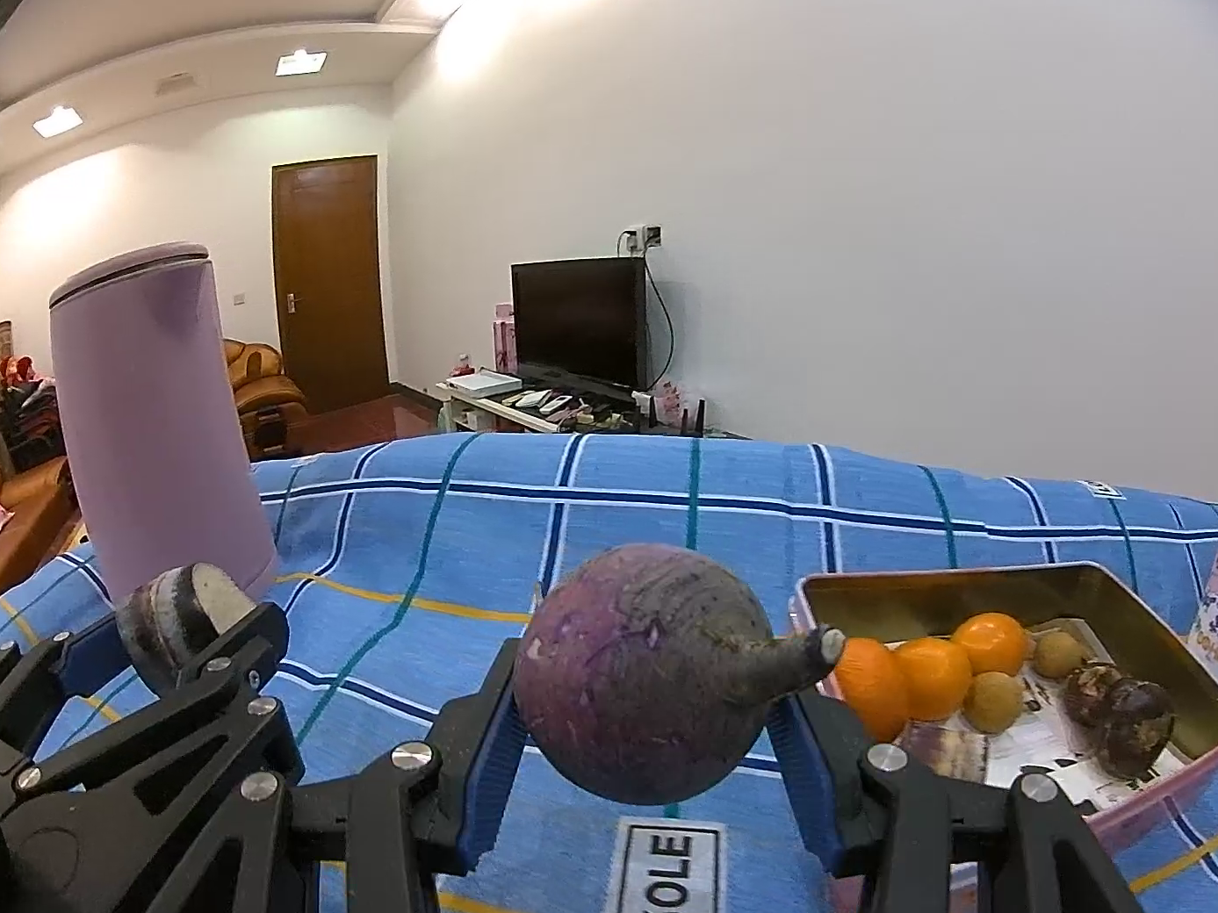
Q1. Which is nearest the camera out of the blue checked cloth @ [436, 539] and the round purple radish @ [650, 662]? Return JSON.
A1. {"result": "round purple radish"}

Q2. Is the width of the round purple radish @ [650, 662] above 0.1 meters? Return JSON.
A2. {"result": false}

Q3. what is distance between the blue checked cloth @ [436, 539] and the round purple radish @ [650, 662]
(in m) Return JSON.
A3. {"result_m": 0.258}

